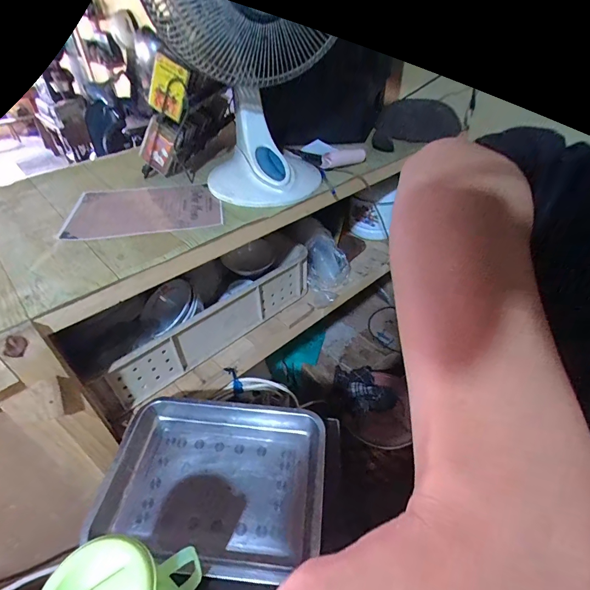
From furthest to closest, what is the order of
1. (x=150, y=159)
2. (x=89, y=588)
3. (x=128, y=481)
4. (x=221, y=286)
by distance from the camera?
(x=221, y=286)
(x=150, y=159)
(x=128, y=481)
(x=89, y=588)

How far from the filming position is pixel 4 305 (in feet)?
1.698

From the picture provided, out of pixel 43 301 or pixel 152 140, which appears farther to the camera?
pixel 152 140

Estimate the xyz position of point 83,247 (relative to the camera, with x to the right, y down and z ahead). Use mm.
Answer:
(-383, -87, 641)

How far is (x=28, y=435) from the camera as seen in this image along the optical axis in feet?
1.911

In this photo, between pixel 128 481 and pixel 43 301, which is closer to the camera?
pixel 43 301

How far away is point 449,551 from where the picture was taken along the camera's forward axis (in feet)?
0.286

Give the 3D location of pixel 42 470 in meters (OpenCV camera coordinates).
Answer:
(-0.444, 0.309, 0.622)

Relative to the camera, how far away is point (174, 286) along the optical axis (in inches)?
35.16

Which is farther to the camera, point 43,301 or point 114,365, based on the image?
point 114,365

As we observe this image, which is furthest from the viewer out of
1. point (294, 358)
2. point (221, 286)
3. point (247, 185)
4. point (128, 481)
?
point (294, 358)

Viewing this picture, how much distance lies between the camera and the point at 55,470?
2.090 feet

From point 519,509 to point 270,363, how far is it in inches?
50.41

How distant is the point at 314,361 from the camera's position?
1.448m

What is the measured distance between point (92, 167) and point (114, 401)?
60.1 cm

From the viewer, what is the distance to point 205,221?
707 millimetres

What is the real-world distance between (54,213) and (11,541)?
0.630m

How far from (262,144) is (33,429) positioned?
73.0 cm

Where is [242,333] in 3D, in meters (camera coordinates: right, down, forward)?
(-0.135, 0.098, 0.906)

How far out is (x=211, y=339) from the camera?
88.6cm

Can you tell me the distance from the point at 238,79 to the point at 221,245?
0.397 metres

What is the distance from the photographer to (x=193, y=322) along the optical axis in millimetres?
770

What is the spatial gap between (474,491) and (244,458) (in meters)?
0.605
